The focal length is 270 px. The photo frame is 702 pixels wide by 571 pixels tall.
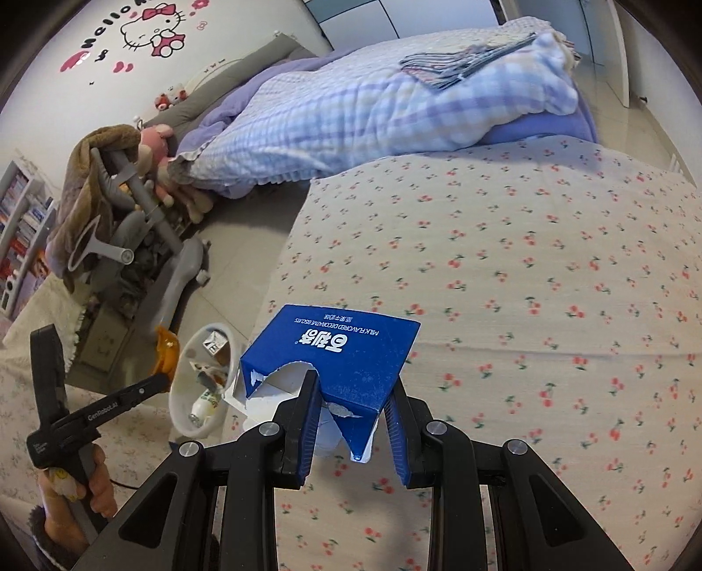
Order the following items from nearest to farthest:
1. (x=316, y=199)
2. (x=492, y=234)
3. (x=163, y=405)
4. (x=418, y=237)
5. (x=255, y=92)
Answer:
(x=492, y=234) → (x=418, y=237) → (x=316, y=199) → (x=163, y=405) → (x=255, y=92)

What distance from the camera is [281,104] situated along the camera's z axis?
61.7cm

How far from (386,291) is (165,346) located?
244 millimetres

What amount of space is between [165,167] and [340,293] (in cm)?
150.7

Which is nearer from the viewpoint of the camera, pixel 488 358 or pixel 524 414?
pixel 524 414

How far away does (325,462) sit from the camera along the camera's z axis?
20.6cm

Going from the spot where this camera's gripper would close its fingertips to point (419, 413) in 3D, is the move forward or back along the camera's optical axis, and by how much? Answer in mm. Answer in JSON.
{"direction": "back", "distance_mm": 44}

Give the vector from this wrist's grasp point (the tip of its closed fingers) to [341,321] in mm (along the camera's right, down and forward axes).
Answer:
(-7, -30, 6)

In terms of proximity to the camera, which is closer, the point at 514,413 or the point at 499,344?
the point at 514,413

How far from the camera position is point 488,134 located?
0.297 m

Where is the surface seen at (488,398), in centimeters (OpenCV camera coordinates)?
(10.3, 6.7, 18.0)

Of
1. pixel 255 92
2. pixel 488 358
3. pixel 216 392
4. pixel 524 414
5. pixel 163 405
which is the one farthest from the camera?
pixel 255 92

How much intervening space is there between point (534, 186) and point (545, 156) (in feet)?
0.251

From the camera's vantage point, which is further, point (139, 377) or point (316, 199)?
point (139, 377)

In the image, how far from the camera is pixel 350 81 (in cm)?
42.1

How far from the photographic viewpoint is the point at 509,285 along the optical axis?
21.5 centimetres

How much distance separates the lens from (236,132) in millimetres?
749

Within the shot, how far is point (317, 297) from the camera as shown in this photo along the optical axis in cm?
30.3

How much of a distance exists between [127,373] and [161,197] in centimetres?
103.8

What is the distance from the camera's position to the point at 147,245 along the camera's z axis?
1.369m

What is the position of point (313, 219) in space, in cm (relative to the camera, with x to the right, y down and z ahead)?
(-6.3, -14.1, 40.4)

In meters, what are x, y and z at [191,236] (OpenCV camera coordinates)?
(-1.042, -0.472, 1.482)

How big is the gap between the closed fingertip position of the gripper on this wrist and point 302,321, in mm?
43

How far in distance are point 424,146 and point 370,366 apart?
0.374 metres

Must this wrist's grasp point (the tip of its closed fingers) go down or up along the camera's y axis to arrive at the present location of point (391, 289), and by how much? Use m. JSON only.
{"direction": "up", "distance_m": 0.057}

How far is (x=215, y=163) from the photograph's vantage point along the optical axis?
2.920ft

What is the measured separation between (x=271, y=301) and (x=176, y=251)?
1.143 meters
